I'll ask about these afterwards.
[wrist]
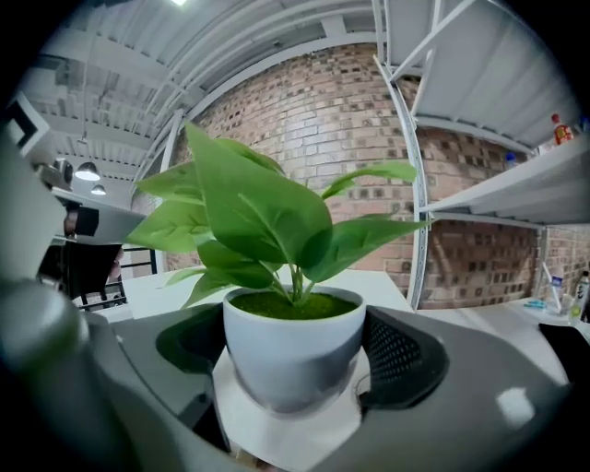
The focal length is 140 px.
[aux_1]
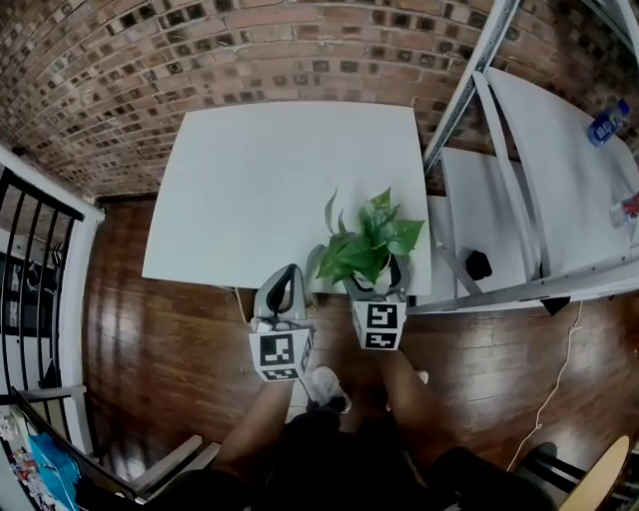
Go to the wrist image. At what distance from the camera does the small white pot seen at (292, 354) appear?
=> ~4.4 cm
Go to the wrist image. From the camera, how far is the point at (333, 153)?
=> ~58.7 cm
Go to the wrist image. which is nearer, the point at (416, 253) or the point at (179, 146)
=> the point at (416, 253)
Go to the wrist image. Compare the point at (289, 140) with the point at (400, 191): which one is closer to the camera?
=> the point at (400, 191)
